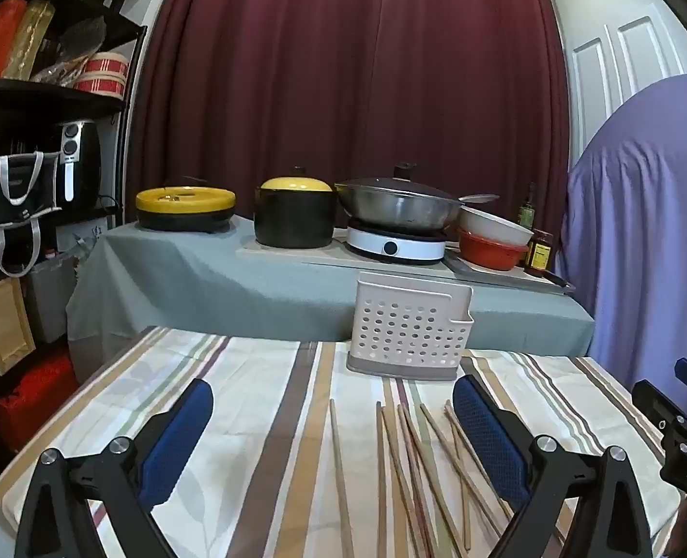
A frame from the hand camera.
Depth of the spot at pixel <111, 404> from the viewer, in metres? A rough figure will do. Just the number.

0.28

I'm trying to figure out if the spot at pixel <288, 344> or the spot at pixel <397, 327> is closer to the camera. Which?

spot at pixel <397, 327>

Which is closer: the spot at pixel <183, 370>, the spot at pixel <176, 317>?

spot at pixel <183, 370>

